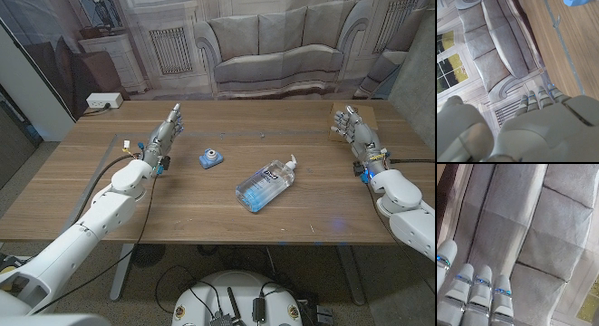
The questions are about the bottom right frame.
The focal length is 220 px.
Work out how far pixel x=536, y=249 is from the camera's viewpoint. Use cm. The depth is 59.2 centimeters.
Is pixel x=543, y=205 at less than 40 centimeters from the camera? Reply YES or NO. NO
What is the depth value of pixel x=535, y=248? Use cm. Approximately 59.1 centimeters.
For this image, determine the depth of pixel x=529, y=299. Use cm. Estimated at 60.9 centimeters.
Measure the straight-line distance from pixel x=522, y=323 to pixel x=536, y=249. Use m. They're about 0.189 meters apart.
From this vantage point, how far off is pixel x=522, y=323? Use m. About 0.592 meters from the camera.
